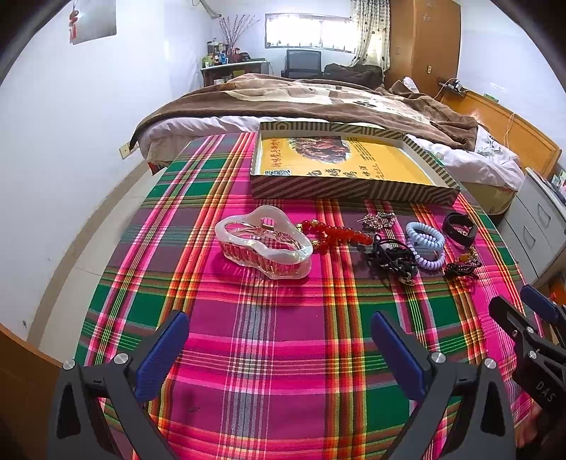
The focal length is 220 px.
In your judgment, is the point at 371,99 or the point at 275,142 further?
the point at 371,99

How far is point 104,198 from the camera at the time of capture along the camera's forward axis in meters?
1.019

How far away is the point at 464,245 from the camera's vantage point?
20.9 cm

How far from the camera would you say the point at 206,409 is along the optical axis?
0.116 meters

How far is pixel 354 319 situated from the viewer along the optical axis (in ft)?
0.542

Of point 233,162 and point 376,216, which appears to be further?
point 233,162

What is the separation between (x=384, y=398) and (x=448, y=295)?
127 mm

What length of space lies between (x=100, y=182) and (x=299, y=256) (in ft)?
4.748

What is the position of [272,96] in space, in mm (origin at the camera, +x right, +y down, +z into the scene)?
(-37, -719, 857)

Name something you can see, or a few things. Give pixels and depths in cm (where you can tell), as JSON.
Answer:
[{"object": "brown blanket", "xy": [301, 103], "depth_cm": 82.1}, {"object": "red bead bracelet", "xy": [336, 235]}, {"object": "silver clip", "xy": [379, 221], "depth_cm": 24.1}, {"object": "white wall", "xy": [53, 142]}, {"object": "black band", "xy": [460, 230]}, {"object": "shallow striped box", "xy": [350, 189], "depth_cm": 25.6}]

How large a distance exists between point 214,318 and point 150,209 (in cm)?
19.5

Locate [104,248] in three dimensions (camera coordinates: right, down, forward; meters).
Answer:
(-0.950, 0.008, 0.887)

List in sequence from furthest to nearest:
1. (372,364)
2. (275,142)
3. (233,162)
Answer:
(275,142), (233,162), (372,364)

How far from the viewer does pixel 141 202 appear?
113.1cm

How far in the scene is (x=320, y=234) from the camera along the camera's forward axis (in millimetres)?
229

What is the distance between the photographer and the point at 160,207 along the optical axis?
0.864ft

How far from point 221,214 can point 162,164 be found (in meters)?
0.671

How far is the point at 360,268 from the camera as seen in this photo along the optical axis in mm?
199
